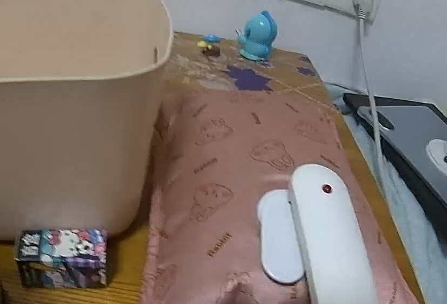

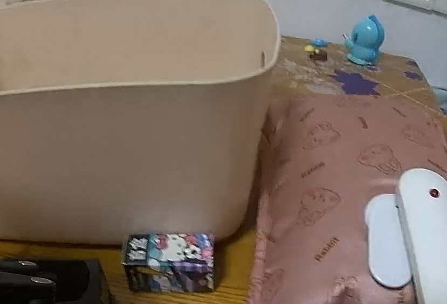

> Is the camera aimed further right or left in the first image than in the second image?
Right.
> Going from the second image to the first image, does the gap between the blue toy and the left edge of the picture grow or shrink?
Shrink.
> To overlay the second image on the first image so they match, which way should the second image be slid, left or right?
Left.
